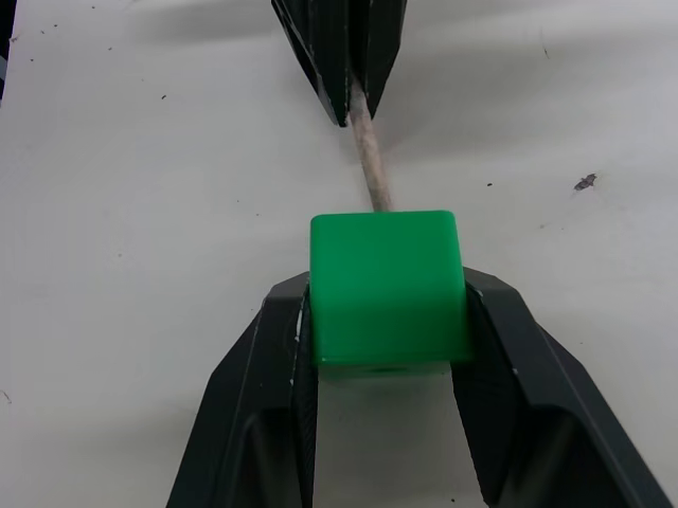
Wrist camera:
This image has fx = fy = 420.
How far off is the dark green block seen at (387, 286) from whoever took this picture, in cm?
7.4 centimeters
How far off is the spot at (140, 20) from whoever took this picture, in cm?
13.9 centimeters
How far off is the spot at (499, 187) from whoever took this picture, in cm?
11.1 centimeters
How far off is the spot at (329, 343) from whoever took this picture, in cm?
7.2 centimeters
